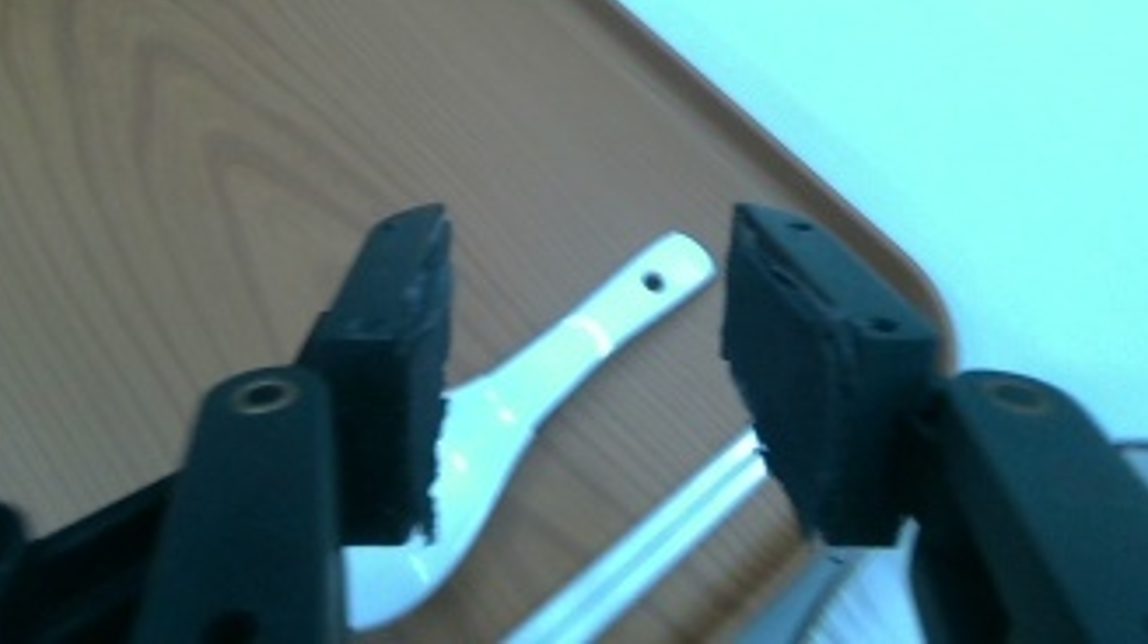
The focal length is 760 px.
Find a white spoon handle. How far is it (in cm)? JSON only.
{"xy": [526, 386], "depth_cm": 19.2}
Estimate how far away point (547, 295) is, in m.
0.214
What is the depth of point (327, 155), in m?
0.239
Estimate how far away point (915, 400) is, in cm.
7.3
